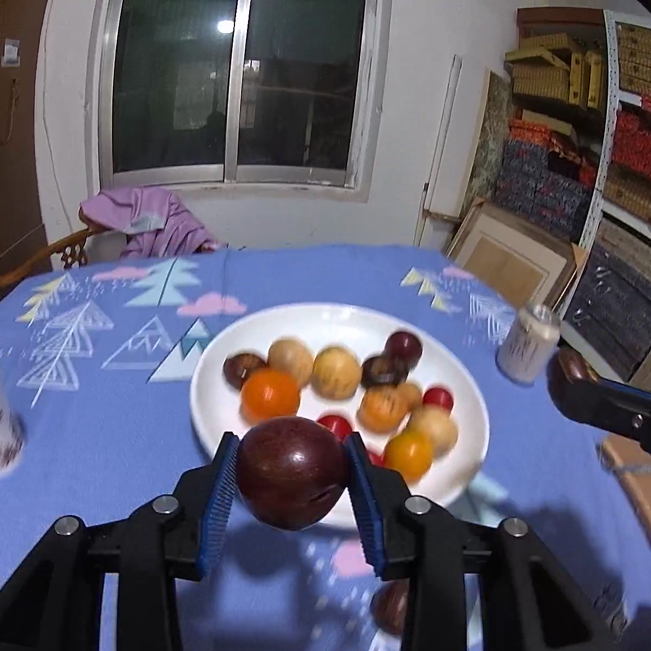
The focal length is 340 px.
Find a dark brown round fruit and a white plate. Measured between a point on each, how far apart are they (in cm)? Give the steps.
Dark brown round fruit: pixel (290, 471), depth: about 9.7 cm
White plate: pixel (321, 326), depth: about 36.4 cm
Gap across the image: about 7.7 cm
Depth gap = 36.4 - 9.7 = 26.7 cm
Total distance = sqrt(gap across the image^2 + depth gap^2) = sqrt(7.7^2 + 26.7^2) = 27.8 cm
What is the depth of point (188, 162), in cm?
119.0
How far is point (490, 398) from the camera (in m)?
0.326
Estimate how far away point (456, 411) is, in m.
0.285
